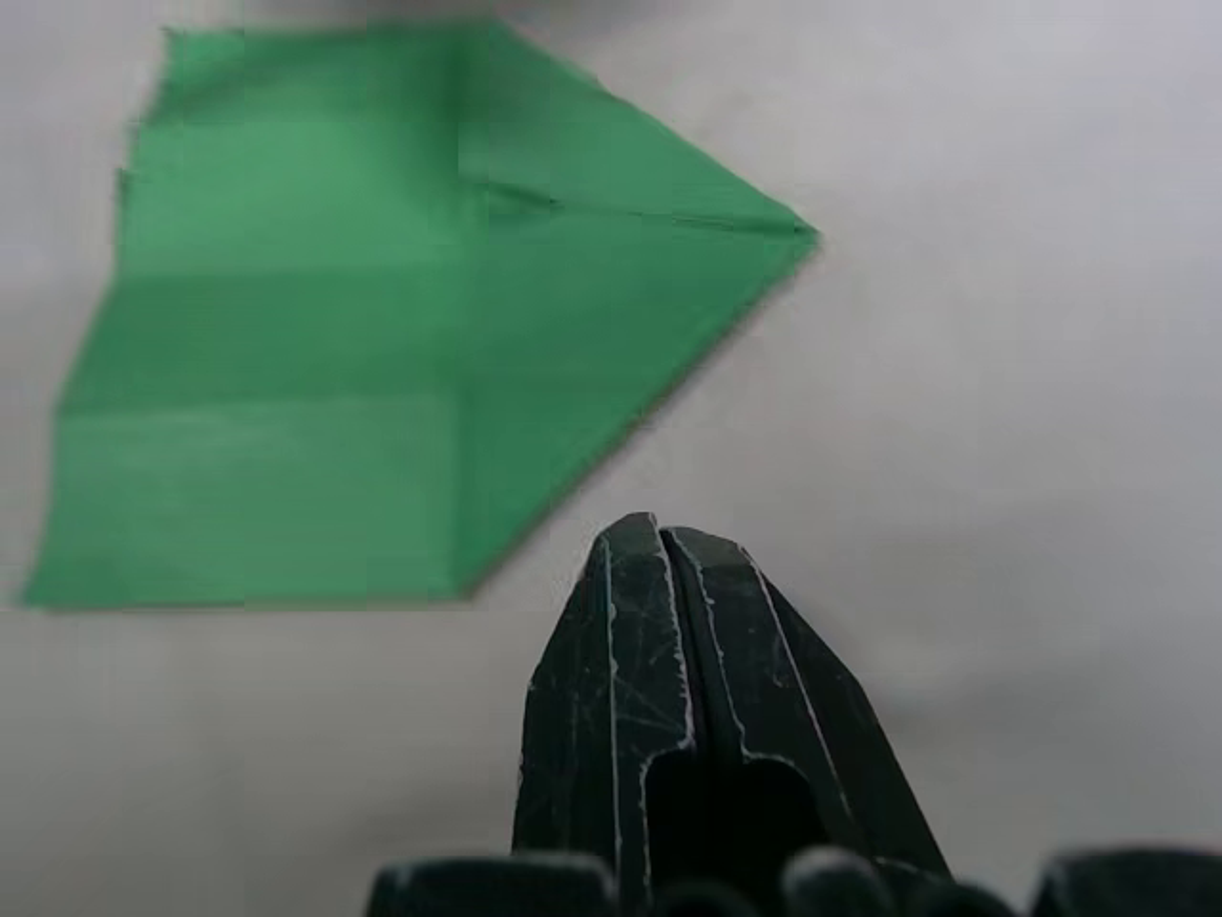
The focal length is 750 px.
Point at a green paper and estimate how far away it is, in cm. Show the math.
Position in the image: (422, 266)
Edges: (97, 320), (755, 299)
Size in the image = sqrt((755 - 97)^2 + (320 - 299)^2) = 658 px
Actual size ≈ 12.5 cm
Distance from the camera = focal length * actual size / size in the image = 750 * 12.5 / 658 = 14.2 cm
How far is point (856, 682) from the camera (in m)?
0.068
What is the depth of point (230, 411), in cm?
13.1
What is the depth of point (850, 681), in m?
0.068
